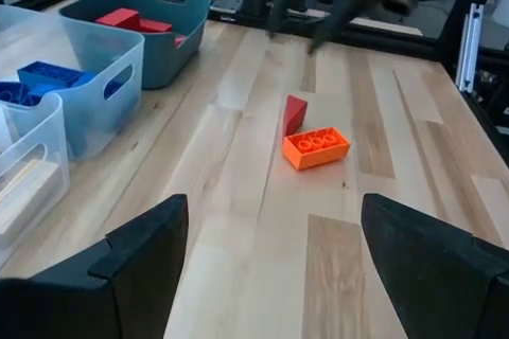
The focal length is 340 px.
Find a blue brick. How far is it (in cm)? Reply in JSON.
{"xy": [40, 73], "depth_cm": 39.1}
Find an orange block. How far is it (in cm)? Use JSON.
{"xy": [316, 147], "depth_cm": 35.5}
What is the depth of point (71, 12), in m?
0.426
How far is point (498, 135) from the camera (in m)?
0.463
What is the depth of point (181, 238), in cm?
9.7
